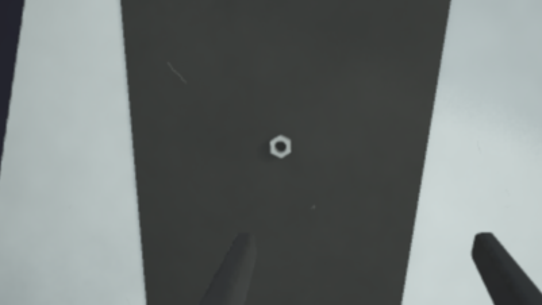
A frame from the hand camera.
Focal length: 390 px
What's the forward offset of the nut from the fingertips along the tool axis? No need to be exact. about 198 millimeters
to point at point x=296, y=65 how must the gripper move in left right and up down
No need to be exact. 40 millimeters to the left, then 20 millimeters up
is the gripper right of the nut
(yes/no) yes
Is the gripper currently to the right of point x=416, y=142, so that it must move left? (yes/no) no
